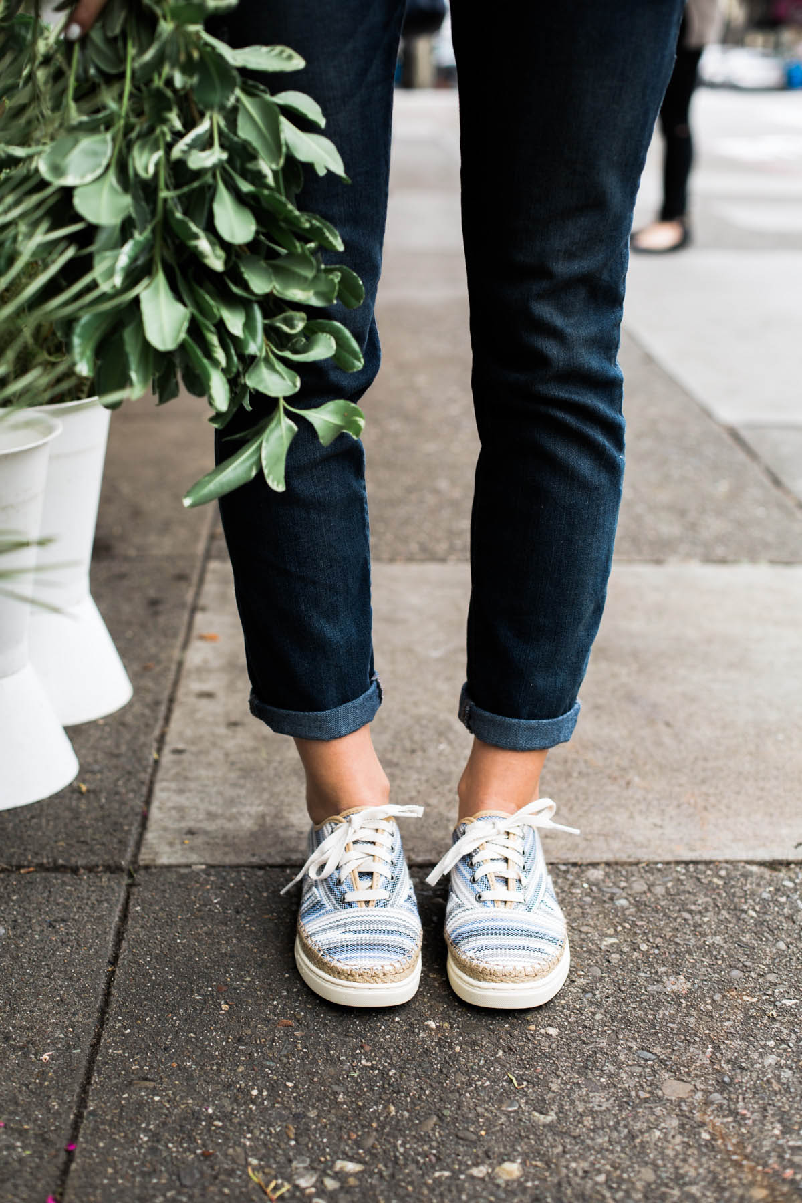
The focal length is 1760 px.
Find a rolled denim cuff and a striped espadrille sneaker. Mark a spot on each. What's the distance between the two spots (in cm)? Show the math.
Rolled denim cuff: at (321, 717), depth ≈ 151.3 cm
Striped espadrille sneaker: at (504, 911), depth ≈ 150.9 cm
Gap in the image plane ≈ 22.8 cm
Depth gap = 151.3 − 150.9 = 0.4 cm
Total distance = √(gap in the image plane² + depth gap²) = √(22.8² + 0.4²) = 22.8 cm
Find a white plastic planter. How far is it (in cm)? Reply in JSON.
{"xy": [66, 575], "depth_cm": 178.9}
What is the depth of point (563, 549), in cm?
148.8
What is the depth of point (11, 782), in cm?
168.6
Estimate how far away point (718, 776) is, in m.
1.824
